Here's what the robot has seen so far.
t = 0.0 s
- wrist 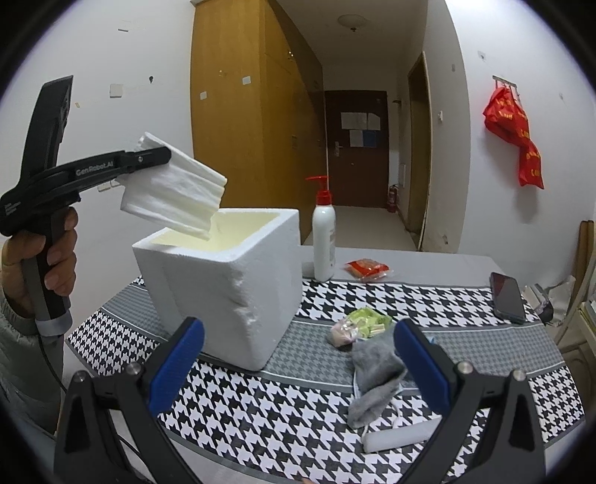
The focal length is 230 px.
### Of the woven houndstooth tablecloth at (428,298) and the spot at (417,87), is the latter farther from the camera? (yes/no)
yes

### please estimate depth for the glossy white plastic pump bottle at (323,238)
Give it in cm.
40.9 centimeters

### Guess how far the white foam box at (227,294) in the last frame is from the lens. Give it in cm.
20.9 centimeters

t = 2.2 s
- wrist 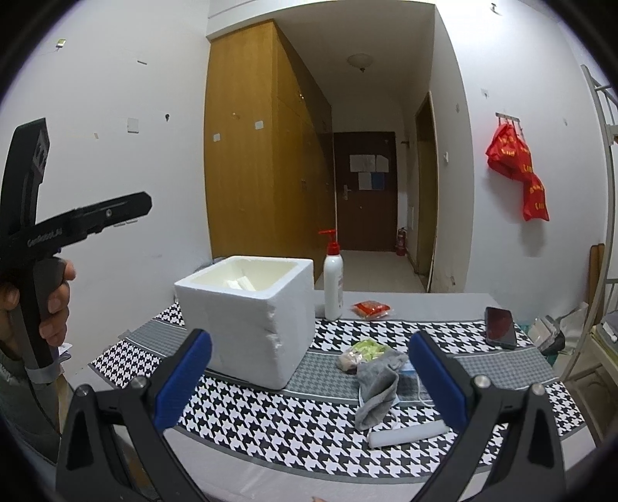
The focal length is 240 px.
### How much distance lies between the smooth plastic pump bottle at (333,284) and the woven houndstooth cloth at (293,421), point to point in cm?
29.7 centimeters

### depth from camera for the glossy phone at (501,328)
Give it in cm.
38.1 centimeters

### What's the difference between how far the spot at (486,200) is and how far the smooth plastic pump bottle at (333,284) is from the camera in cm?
58.3 centimeters

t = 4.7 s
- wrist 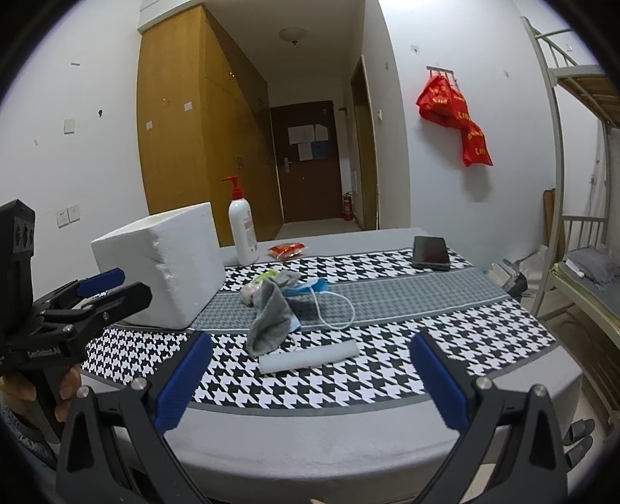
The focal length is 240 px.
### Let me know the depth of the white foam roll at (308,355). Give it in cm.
23.9 centimeters

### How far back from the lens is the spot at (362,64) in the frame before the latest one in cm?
190.5 centimeters

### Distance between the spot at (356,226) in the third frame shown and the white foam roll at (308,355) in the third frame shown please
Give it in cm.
335.6 centimeters

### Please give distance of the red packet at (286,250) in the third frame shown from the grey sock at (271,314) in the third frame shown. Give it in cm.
27.0 centimeters

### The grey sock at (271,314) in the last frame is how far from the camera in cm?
26.4 centimeters

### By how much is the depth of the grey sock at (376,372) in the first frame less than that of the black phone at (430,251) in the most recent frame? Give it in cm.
25.0 centimeters

